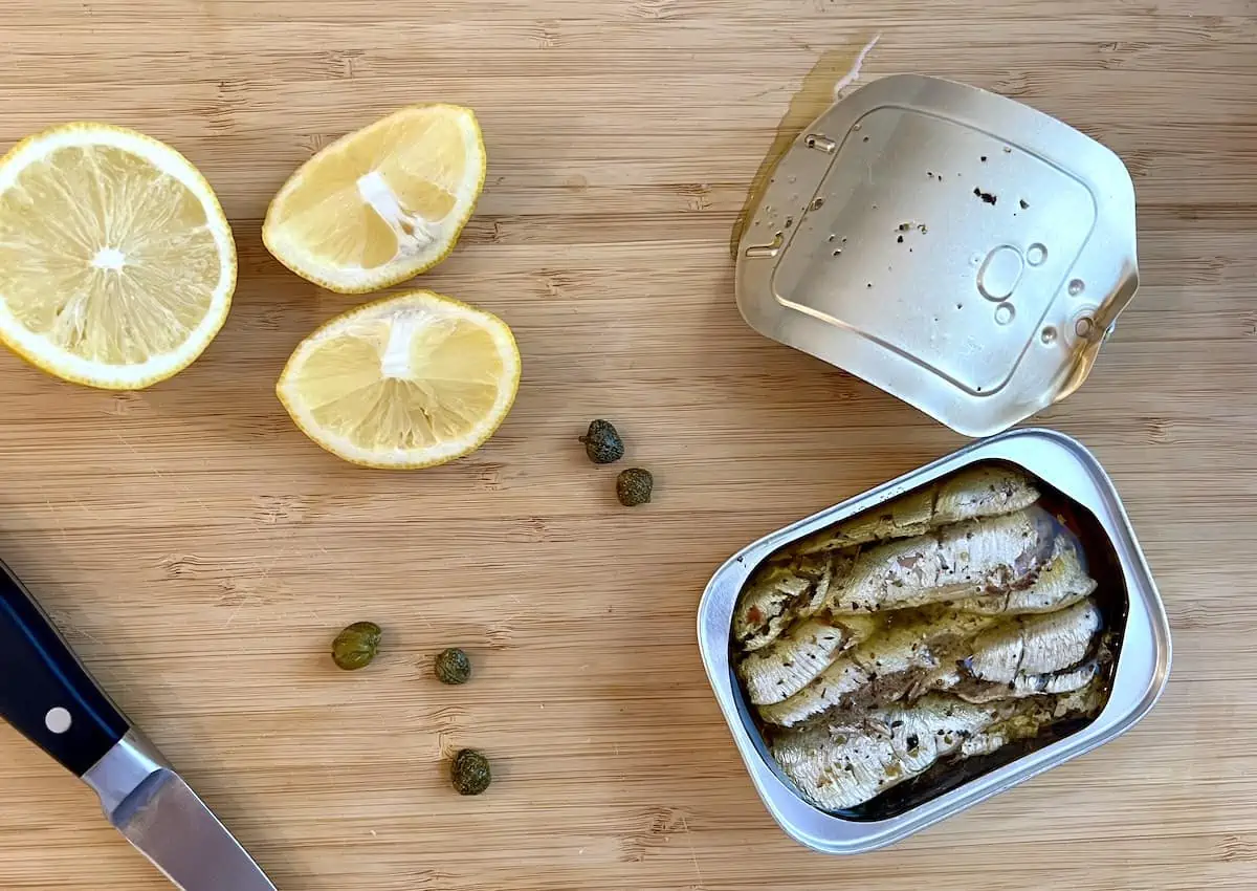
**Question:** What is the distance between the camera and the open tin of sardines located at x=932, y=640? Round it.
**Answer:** Somewhere near 0.33 m.

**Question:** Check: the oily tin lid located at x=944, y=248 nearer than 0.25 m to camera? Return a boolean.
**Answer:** false

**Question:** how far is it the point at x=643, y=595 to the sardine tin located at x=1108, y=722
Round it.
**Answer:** Just about 0.12 m.

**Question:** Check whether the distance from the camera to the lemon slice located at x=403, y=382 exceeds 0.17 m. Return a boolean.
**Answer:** true

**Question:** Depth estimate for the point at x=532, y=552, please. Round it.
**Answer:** Maybe 0.34 m.

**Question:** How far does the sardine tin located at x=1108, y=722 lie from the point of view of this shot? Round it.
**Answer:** It's about 0.33 m away.

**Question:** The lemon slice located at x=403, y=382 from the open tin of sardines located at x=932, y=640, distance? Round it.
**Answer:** About 0.14 m, straight-line.

